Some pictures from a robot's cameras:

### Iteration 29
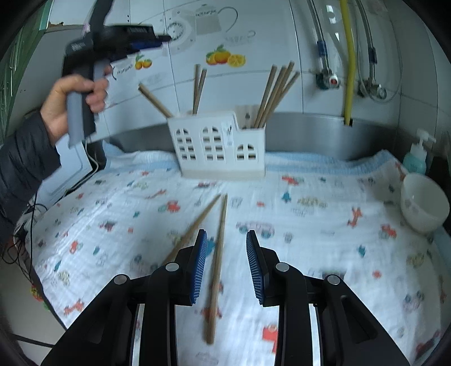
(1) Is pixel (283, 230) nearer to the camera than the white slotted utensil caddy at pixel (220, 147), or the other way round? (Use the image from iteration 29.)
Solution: pixel (283, 230)

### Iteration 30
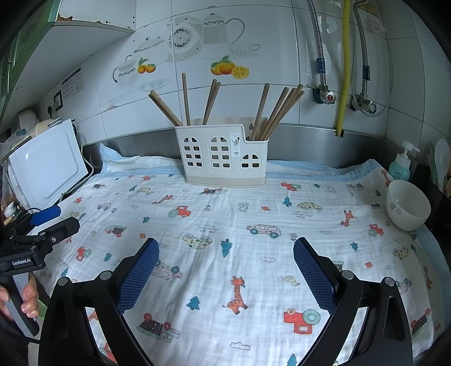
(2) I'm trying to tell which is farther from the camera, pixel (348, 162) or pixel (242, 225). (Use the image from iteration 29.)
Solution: pixel (348, 162)
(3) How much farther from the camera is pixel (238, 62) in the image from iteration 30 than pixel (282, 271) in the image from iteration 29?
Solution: 28.1 centimetres
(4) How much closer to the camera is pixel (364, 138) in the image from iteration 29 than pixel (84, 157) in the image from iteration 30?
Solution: 23.0 centimetres
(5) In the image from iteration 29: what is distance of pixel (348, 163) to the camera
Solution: about 36.2 centimetres
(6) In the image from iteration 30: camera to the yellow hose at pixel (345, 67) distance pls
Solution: about 27.2 centimetres
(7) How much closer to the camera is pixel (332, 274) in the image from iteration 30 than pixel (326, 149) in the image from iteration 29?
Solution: 32.5 centimetres
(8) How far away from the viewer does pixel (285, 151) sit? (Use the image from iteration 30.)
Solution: about 45.1 centimetres
